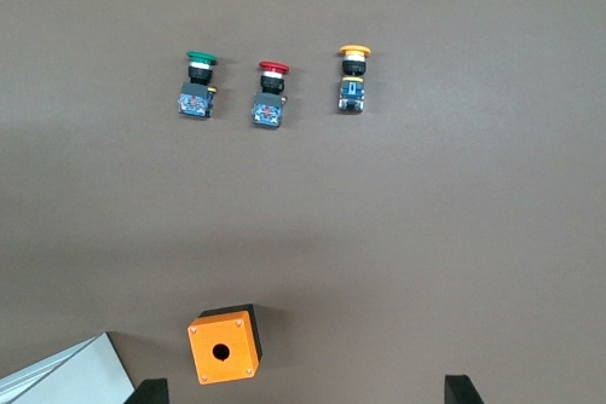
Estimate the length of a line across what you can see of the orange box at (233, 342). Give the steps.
Actual span ≈ 8.2 cm
Endpoints: (192, 351), (258, 338)
Span in pixels = √((258 - 192)² + (351 - 338)²) = 67 px
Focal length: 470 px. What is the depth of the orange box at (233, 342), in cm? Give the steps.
Depth = focal length × actual span / span in pixels = 470 × 8.2 / 67 = 57.5 cm
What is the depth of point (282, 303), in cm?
64.3
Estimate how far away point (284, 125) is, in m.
0.614
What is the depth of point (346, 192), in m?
0.624
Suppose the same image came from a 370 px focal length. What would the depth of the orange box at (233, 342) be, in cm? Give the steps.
Depth = focal length × actual span / span in pixels = 370 × 8.2 / 67 = 45.3 cm
